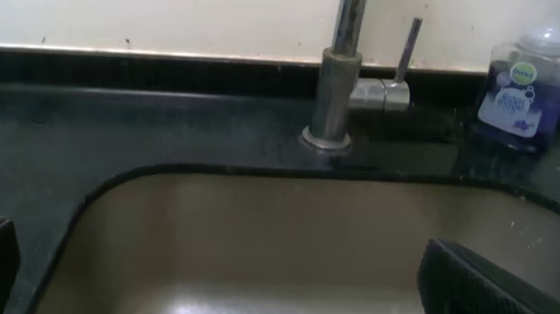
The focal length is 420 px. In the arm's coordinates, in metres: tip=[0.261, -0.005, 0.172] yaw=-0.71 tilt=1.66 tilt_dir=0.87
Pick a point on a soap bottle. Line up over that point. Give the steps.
Soap bottle: pixel (534, 89)
Spot straight below the gripper: below the image
Error right in the image ≈ 0.273 m
Error up in the image ≈ 0.289 m
Image right, in the arm's axes = (cos(yaw), sin(yaw)) = (cos(-0.71), sin(-0.71)) = (0.758, -0.652)
Image up, in the arm's axes = (-sin(yaw), cos(yaw)) = (0.652, 0.758)
Move = error right · image right + error up · image up = 0.273 · (0.758, -0.652) + 0.289 · (0.652, 0.758) = (0.395, 0.041) m
Goal = tip + move = (0.261, -0.005) + (0.395, 0.041) = (0.656, 0.036) m
Distance to move = √(0.395² + 0.041²) = 0.397 m
Lined up before the move (within 0.02 m)? 0.397 ≥ 0.02, so no
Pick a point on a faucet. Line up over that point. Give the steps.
Faucet: pixel (354, 25)
Spot straight below the gripper: below the image
Error right in the image ≈ 0.093 m
Error up in the image ≈ 0.268 m
Image right, in the arm's axes = (cos(yaw), sin(yaw)) = (cos(-0.71), sin(-0.71)) = (0.758, -0.652)
Image up, in the arm's axes = (-sin(yaw), cos(yaw)) = (0.652, 0.758)
Move = error right · image right + error up · image up = 0.093 · (0.758, -0.652) + 0.268 · (0.652, 0.758) = (0.245, 0.143) m
Goal = tip + move = (0.261, -0.005) + (0.245, 0.143) = (0.506, 0.138) m
Distance to move = √(0.245² + 0.143²) = 0.284 m
Lined up before the move (within 0.02 m)? 0.284 ≥ 0.02, so no
